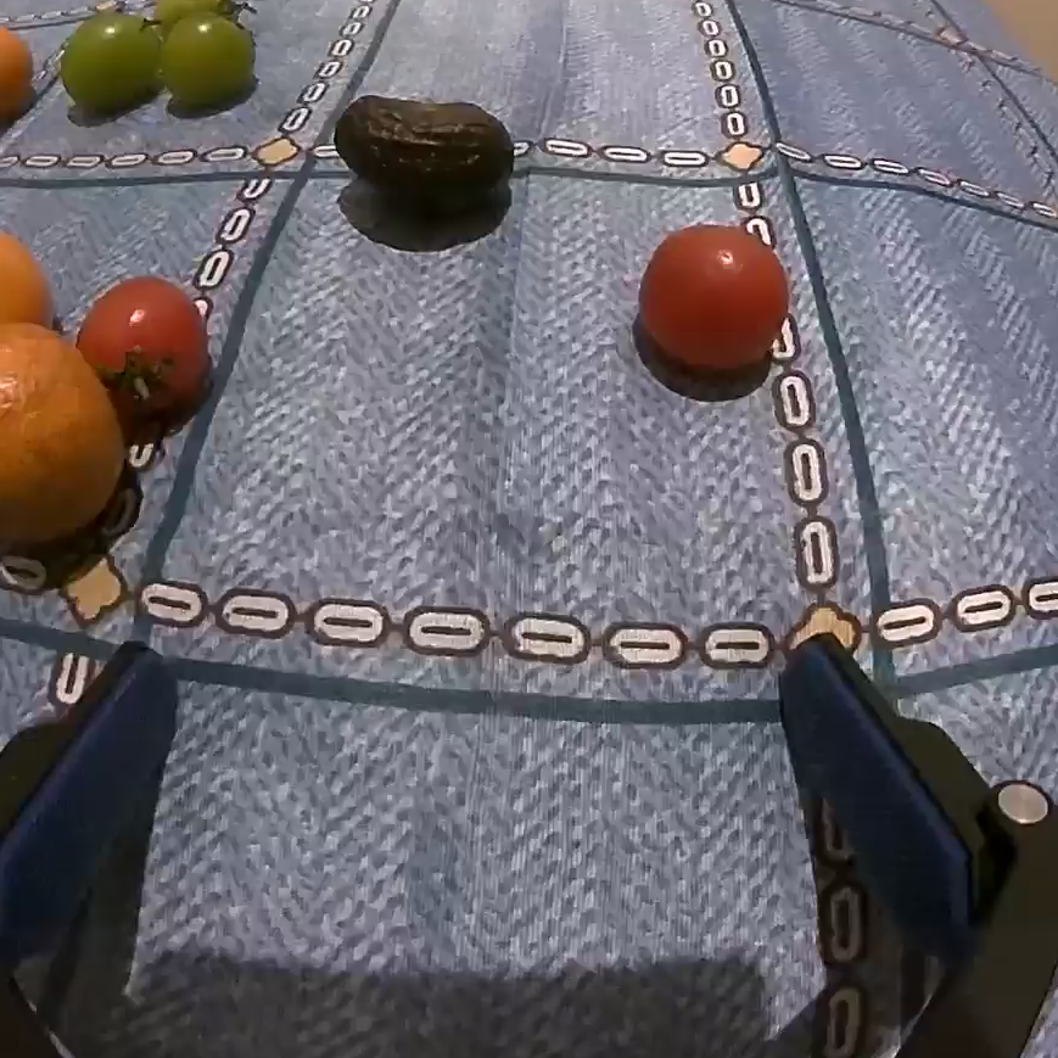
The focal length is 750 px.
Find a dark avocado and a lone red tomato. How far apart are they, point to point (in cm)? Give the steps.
Dark avocado: at (425, 150), depth: about 15.3 cm
Lone red tomato: at (715, 295), depth: about 13.0 cm
Difference across the image: about 6.5 cm
Depth difference = 15.3 - 13.0 = 2.3 cm
Distance = sqrt(difference across the image^2 + depth difference^2) = sqrt(6.5^2 + 2.3^2) = 6.9 cm
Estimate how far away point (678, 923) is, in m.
0.087
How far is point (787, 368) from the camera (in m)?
0.143
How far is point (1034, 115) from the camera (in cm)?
21.9
